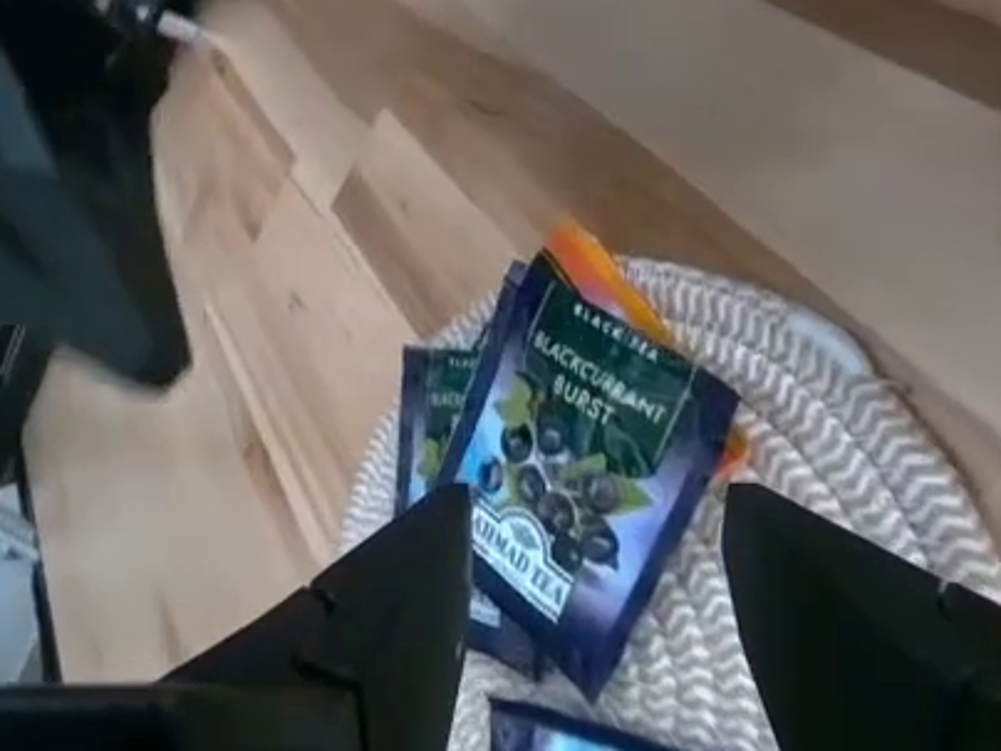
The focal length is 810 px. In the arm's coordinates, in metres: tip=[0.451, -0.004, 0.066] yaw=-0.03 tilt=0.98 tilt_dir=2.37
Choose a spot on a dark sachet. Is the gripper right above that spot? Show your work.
Dark sachet: pixel (583, 449)
Spot straight below the gripper: (844, 529)
Offset right in the image ≈ -0.043 m
Offset up in the image ≈ 0.018 m
Image right, in the arm's axes = (cos(yaw), sin(yaw)) = (cos(-0.03), sin(-0.03)) = (1.000, -0.030)
Image up, in the arm's axes = (-sin(yaw), cos(yaw)) = (0.030, 1.000)
Move = offset right × image right + offset up × image up = -0.043 × (1.000, -0.030) + 0.018 × (0.030, 1.000) = (-0.042, 0.019) m
New position = tip + move = (0.451, -0.004) + (-0.042, 0.019) = (0.409, 0.015) m
Length of the move = √((-0.042)² + 0.019²) = 0.046 m
Lined up (within 0.02 m)? 0.046 ≥ 0.02, so no
